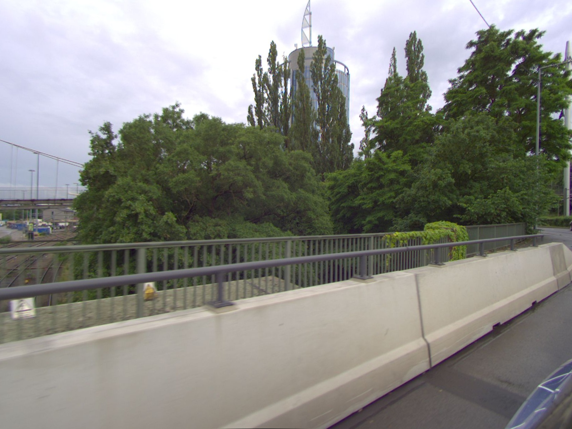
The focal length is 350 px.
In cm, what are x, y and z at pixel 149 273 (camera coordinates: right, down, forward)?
(-589, 244, 1496)

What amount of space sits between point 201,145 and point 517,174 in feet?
60.3

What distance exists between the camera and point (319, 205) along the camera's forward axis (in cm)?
1988

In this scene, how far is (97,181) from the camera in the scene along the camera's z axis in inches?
673

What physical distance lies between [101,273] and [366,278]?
21.0m

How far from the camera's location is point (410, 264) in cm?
796

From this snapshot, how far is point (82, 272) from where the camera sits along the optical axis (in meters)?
16.1

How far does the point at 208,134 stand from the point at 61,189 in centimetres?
2776

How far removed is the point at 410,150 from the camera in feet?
96.4

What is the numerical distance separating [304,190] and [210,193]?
6.71 m

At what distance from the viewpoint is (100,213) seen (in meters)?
15.0

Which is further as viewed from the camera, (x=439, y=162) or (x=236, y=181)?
(x=439, y=162)

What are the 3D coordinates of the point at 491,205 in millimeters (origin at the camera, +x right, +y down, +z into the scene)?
(10077, -449, 18092)

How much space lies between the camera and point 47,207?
3445 cm

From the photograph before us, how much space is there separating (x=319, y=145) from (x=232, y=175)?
39961mm

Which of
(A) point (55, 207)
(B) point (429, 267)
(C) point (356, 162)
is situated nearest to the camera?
(B) point (429, 267)

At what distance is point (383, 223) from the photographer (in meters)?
31.0

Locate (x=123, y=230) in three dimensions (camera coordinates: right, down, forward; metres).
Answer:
(-6.77, 0.64, 14.38)

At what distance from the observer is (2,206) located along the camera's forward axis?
33.1 metres

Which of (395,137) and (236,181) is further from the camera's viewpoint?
(395,137)

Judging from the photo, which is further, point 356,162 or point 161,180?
point 356,162

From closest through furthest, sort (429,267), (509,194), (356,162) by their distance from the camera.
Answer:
(429,267) < (509,194) < (356,162)

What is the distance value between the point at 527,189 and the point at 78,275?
2305 cm
